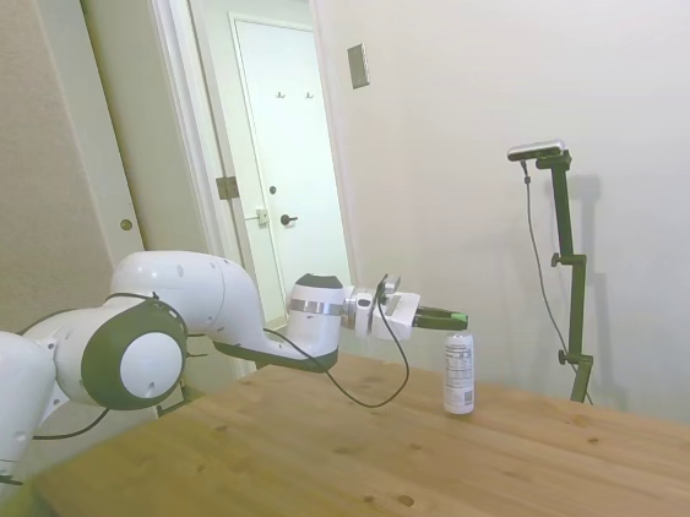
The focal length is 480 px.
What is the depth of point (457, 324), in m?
0.914
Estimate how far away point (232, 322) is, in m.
0.700
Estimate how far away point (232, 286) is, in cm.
68.9
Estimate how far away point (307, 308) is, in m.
0.839
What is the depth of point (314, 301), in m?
0.838
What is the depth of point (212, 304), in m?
0.663
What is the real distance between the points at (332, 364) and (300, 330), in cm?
8.4
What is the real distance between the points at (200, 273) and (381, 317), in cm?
32.3
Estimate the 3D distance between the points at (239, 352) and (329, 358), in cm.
17.3
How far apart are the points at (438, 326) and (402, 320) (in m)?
0.094
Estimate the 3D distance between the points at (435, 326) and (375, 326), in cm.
12.3
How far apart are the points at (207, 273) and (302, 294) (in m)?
0.211
